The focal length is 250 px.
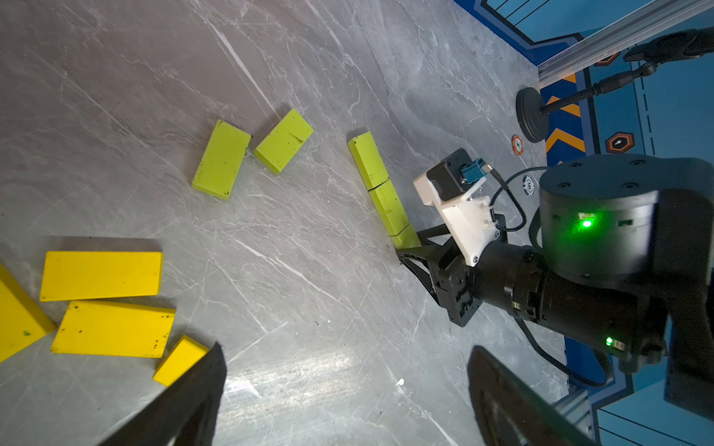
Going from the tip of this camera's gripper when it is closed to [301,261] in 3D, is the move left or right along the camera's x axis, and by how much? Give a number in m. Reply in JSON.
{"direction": "left", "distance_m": 0.049}

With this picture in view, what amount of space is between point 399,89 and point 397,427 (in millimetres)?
412

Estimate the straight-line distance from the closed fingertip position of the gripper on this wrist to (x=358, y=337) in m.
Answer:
0.20

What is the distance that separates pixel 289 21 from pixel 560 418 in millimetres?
357

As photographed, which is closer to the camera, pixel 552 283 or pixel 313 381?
pixel 552 283

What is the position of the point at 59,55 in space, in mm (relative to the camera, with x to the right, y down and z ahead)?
(-211, -112, 182)

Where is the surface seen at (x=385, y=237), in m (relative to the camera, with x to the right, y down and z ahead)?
(0.046, 0.022, 0.315)

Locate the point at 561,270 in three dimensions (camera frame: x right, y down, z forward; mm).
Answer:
(148, 33, 174)

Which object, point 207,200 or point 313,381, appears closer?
point 207,200

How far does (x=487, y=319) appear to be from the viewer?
406mm

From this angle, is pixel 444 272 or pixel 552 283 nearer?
pixel 552 283

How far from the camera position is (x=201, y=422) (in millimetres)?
79

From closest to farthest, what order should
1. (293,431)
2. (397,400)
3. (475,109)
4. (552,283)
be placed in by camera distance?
(552,283) < (293,431) < (397,400) < (475,109)

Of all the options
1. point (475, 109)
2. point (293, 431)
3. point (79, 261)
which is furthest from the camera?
point (475, 109)

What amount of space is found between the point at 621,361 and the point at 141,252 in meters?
0.34

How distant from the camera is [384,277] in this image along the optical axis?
0.31m

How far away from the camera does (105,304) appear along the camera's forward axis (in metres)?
0.17

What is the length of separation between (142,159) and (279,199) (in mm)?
112

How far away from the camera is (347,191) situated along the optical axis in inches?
11.61

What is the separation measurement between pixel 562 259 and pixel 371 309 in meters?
0.19

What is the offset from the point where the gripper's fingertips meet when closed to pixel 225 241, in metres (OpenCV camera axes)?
(-0.110, -0.032, 0.129)

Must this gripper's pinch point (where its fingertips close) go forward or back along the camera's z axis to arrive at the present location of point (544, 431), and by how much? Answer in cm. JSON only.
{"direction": "back", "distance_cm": 3.2}

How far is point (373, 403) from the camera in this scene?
0.931 ft

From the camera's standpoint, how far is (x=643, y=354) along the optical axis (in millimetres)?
162

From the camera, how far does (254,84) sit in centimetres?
25.3

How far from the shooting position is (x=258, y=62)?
25.7cm

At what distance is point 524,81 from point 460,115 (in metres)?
0.28
